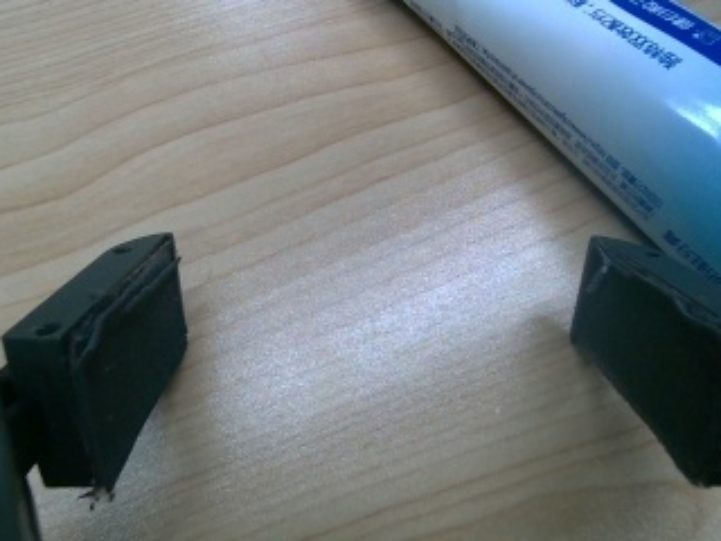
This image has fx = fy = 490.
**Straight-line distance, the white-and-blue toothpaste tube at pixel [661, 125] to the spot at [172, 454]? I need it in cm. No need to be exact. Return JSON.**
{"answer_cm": 12}

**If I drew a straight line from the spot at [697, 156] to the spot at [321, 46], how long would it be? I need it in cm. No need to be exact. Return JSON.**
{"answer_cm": 10}

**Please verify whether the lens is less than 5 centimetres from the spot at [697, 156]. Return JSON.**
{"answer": false}

